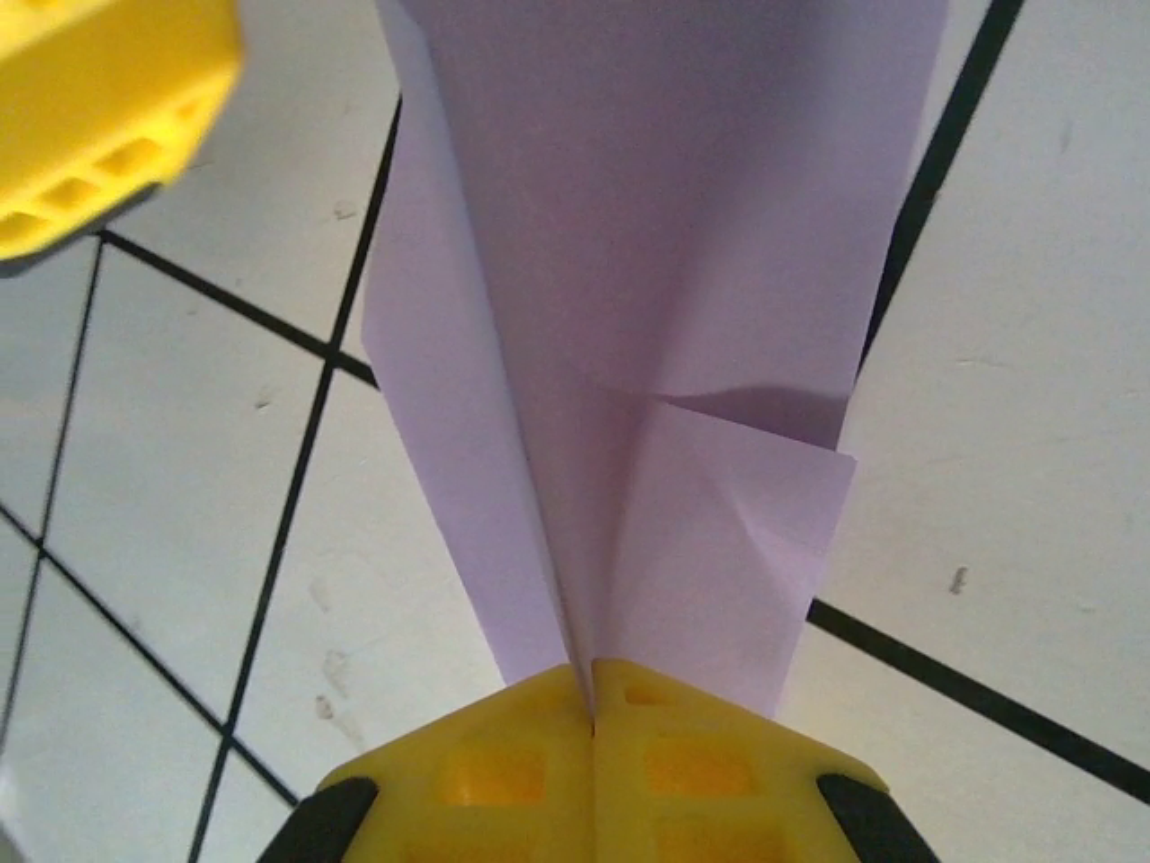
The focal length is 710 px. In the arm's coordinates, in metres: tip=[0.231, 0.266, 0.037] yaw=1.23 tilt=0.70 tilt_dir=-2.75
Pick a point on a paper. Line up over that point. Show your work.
Paper: at (644, 196)
Where the gripper would land: (663, 656)
Offset right in the picture ≈ -0.001 m
Offset up in the picture ≈ 0.075 m
Picture right, in the arm's axes = (cos(yaw), sin(yaw)) = (cos(1.23), sin(1.23)) = (0.334, 0.942)
Picture up, in the arm's axes = (-sin(yaw), cos(yaw)) = (-0.942, 0.334)
Move = offset right * picture right + offset up * picture up = -0.001 * (0.334, 0.942) + 0.075 * (-0.942, 0.334) = (-0.071, 0.024) m
Goal = tip + move = (0.231, 0.266) + (-0.071, 0.024) = (0.160, 0.290) m
Length of the move = sqrt((-0.071)^2 + 0.024^2) = 0.075 m
Already lined up (within 0.02 m)? 0.075 >= 0.02, so no
